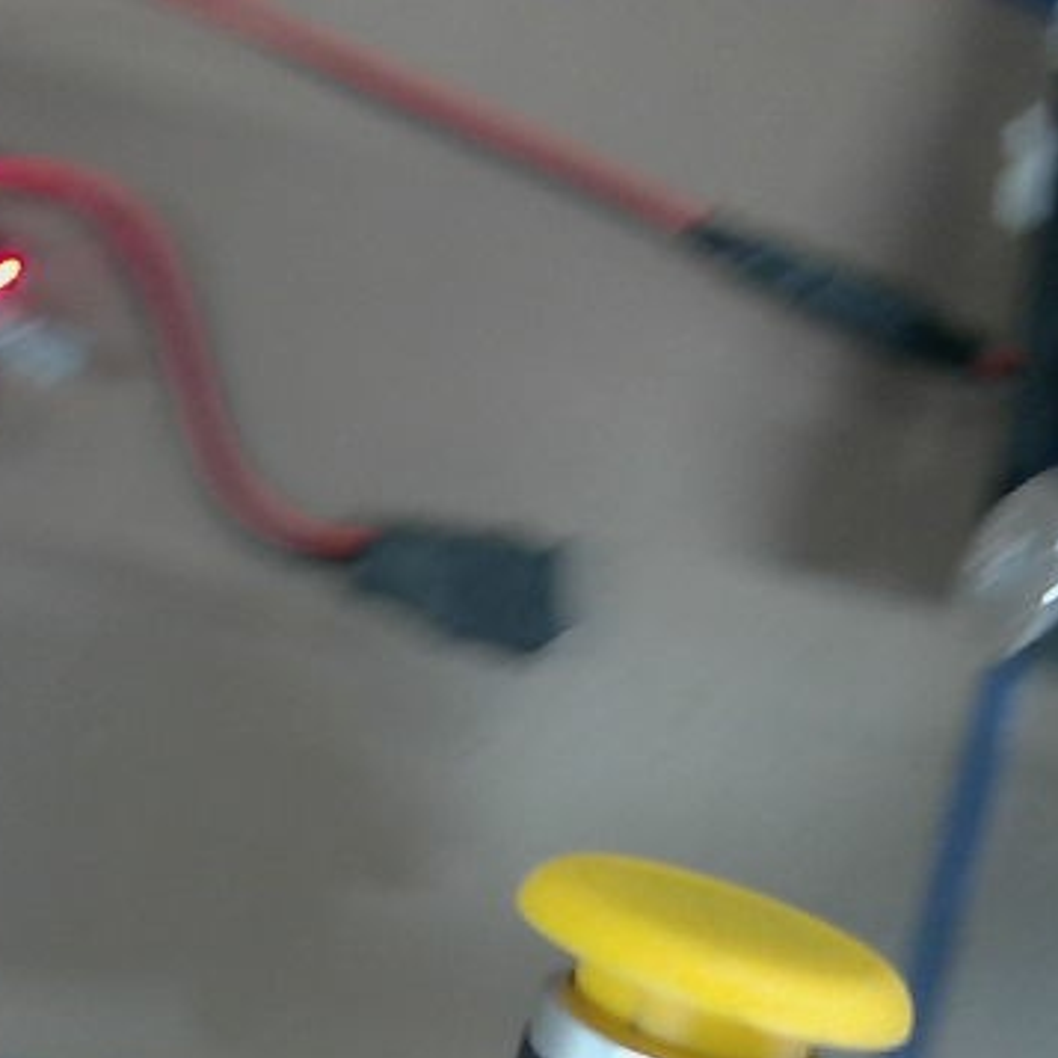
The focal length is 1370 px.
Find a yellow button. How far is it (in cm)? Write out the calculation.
Position in the image: (691, 958)
Endpoints: (519, 905), (907, 1034)
Size in pixels = sqrt((907 - 519)^2 + (1034 - 905)^2) = 409 px
Real size ≈ 4.1 cm
Depth = focal length * real size / size in pixels = 1370 * 4.1 / 409 = 13.7 cm
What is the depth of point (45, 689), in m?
0.238
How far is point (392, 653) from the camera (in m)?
0.250
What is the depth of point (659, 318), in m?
0.256
